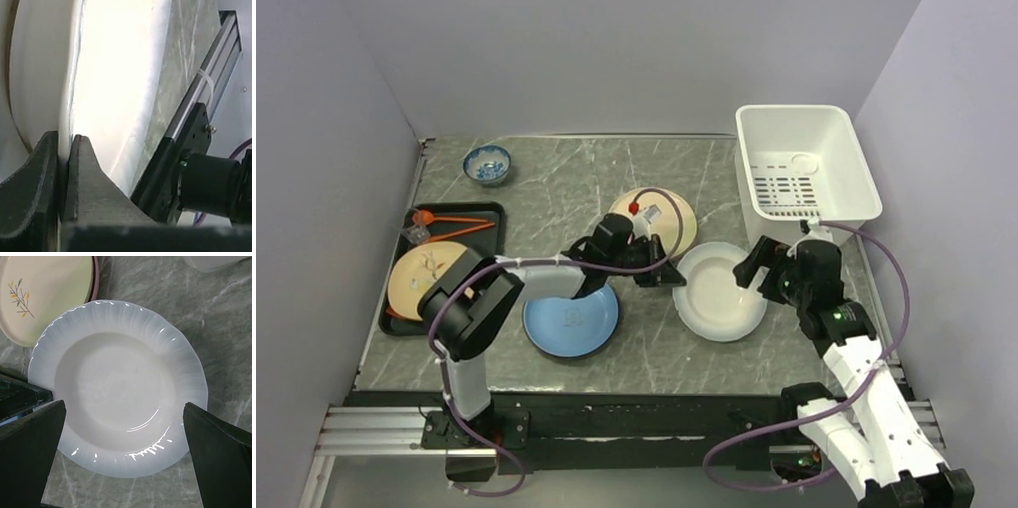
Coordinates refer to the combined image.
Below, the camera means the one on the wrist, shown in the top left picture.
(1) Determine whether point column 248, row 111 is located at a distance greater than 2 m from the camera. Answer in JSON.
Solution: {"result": false}
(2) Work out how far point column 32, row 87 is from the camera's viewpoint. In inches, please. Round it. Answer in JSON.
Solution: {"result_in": 6}
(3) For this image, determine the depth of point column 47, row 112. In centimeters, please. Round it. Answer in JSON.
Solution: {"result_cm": 15}
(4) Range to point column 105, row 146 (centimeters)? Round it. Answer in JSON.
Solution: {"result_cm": 25}
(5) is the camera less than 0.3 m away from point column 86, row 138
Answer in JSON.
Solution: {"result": true}
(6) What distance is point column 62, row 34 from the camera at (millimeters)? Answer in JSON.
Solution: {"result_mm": 142}
